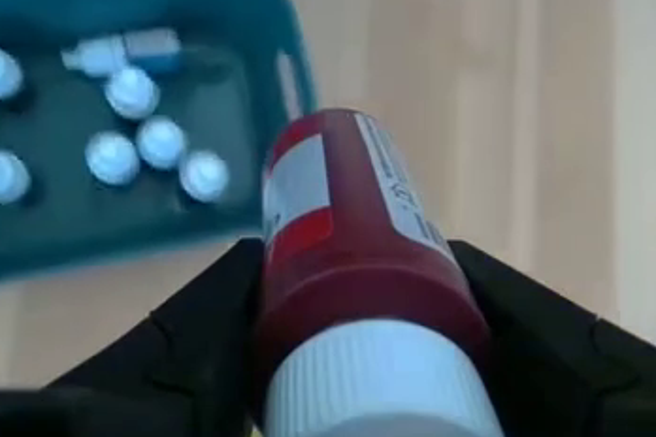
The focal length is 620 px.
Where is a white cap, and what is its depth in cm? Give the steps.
Position in the image: (112, 161)
Edges: (112, 132), (112, 185)
Size in the image = 185 - 132 = 53 px
True size: about 2.0 cm
Depth = focal length * true size / size in the image = 620 * 2.0 / 53 = 23.4 cm
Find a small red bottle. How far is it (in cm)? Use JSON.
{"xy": [360, 260], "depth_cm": 7.8}
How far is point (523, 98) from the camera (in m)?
0.316
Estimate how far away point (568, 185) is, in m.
0.315
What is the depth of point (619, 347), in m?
0.067
